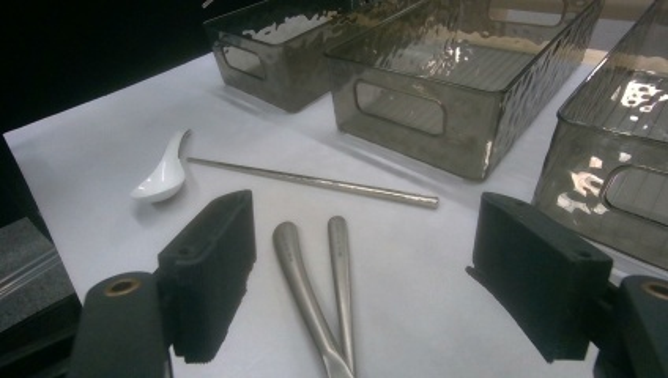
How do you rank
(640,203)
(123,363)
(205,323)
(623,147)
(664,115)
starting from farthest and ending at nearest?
(664,115) > (640,203) > (623,147) > (205,323) > (123,363)

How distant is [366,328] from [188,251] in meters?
0.15

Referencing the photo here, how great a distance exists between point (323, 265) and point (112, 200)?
211 millimetres

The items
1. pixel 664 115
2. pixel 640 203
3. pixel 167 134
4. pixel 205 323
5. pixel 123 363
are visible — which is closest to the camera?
pixel 123 363

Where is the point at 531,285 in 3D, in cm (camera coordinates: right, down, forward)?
(4.5, 2.2, 7.8)

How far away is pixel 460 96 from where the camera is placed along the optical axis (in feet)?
0.73

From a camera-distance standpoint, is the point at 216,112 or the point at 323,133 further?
the point at 216,112

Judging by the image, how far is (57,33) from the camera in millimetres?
595

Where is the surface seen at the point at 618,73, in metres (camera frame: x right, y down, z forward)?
(0.238, -0.097, 0.285)

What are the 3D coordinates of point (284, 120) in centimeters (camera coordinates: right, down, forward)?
(-5.3, -7.4, 37.0)

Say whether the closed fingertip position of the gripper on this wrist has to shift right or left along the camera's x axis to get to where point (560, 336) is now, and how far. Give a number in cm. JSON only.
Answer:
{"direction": "right", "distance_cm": 3.8}

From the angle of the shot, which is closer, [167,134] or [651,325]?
[651,325]

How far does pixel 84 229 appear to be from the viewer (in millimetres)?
282

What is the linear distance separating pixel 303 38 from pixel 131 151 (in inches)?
8.52

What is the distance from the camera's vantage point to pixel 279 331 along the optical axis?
0.641 feet

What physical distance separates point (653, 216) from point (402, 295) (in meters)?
0.14

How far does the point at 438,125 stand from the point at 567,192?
0.329ft

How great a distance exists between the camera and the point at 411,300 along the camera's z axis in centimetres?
20.0

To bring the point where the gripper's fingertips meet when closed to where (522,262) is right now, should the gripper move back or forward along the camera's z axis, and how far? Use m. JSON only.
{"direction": "back", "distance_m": 0.032}

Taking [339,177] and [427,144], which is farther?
[339,177]

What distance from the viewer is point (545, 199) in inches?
8.44

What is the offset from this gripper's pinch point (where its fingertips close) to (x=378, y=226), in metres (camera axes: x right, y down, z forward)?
(0.023, 0.020, 0.132)

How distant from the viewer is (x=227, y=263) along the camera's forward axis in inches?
3.09

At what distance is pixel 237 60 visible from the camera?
1.298 ft

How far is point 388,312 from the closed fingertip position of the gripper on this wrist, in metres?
0.11

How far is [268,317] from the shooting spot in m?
0.20

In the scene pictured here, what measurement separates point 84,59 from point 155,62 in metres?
0.12
